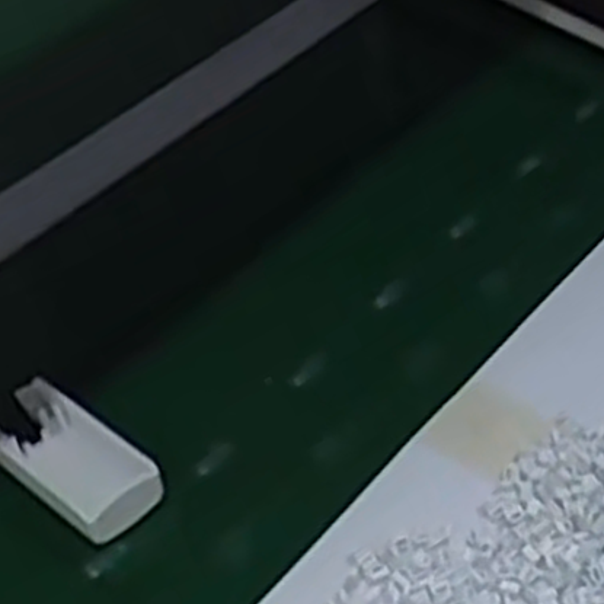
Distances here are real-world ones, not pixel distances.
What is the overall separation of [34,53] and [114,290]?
0.377 m

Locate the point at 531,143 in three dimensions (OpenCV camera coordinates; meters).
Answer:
(0.158, -0.109, 0.783)

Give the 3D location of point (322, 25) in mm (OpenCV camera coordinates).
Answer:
(18, -206, 897)

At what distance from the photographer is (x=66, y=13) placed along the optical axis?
1066 millimetres

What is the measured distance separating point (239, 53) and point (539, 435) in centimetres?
42.7

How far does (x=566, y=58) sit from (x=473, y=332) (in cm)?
27.8

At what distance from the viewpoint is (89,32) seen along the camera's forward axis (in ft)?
3.532

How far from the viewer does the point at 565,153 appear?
76.8 cm

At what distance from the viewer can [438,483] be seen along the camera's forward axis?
1.849ft

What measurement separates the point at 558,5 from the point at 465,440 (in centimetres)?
40.8

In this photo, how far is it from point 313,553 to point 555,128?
15.31 inches

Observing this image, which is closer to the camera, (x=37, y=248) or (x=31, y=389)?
(x=31, y=389)

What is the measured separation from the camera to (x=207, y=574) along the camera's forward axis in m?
0.556

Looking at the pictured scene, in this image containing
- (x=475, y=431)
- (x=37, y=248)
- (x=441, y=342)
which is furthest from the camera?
(x=37, y=248)

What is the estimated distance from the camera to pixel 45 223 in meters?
0.756

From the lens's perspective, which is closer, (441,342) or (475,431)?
(475,431)

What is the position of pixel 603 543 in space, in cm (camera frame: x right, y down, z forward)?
(14.3, 11.4, 51.8)

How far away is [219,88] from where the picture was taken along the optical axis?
2.810ft

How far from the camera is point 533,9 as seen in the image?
2.850 feet

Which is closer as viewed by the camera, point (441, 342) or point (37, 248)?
point (441, 342)

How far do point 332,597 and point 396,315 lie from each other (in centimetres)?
21.1

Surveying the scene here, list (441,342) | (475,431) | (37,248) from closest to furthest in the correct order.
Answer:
(475,431) < (441,342) < (37,248)

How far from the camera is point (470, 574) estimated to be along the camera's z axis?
52.3cm
